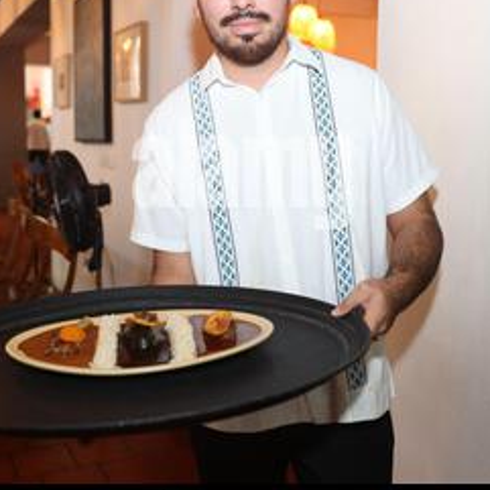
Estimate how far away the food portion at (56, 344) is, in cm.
118.4
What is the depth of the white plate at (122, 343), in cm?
102.3
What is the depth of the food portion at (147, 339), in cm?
114.8
